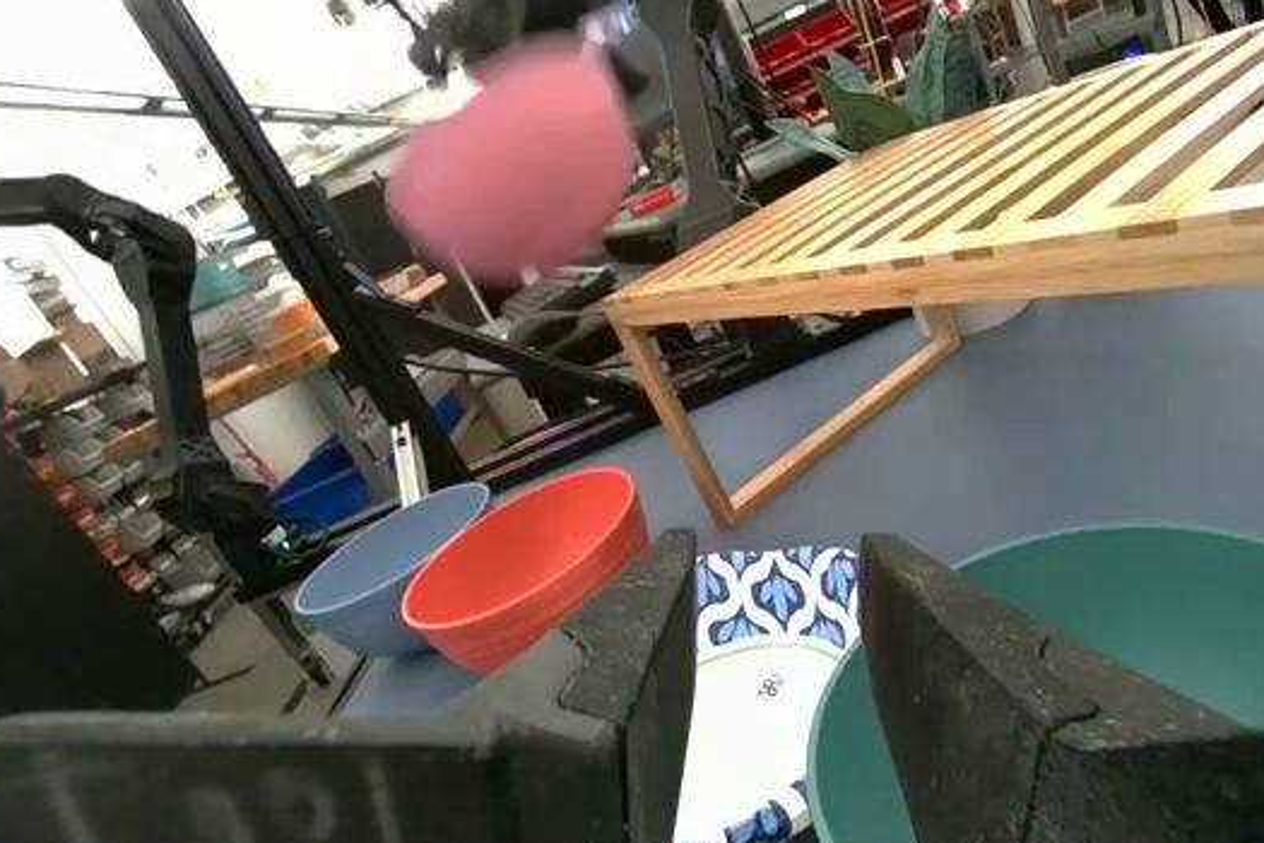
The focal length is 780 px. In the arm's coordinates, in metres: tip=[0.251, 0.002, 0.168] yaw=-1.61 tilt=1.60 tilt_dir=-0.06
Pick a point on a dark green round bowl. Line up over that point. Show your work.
Dark green round bowl: at (1229, 625)
Spot straight below the gripper: below the picture
Offset right in the picture ≈ 0.101 m
Offset up in the picture ≈ 0.105 m
Picture right, in the arm's axes = (cos(yaw), sin(yaw)) = (cos(-1.61), sin(-1.61)) = (-0.039, -0.999)
Picture up, in the arm's axes = (-sin(yaw), cos(yaw)) = (0.999, -0.039)
Move = offset right · picture right + offset up · picture up = 0.101 · (-0.039, -0.999) + 0.105 · (0.999, -0.039) = (0.101, -0.105) m
New position = tip + move = (0.251, 0.002) + (0.101, -0.105) = (0.352, -0.103) m
Length of the move = √(0.101² + (-0.105)²) = 0.146 m
Already lined up (within 0.02 m)? 0.146 ≥ 0.02, so no
